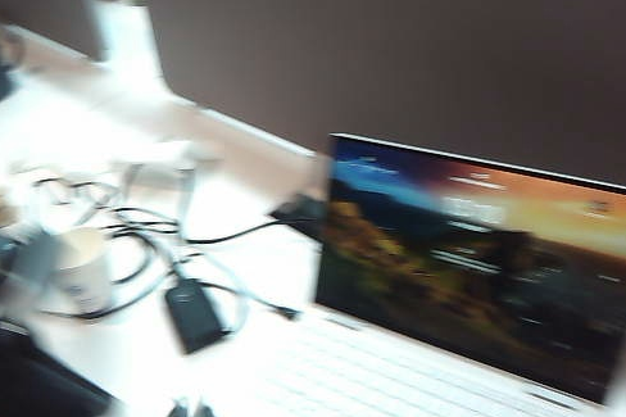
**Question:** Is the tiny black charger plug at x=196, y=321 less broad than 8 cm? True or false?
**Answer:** True.

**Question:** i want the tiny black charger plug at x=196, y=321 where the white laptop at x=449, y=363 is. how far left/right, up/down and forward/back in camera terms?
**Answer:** 25.4 cm to the right / 2.5 cm down / 7.4 cm back.

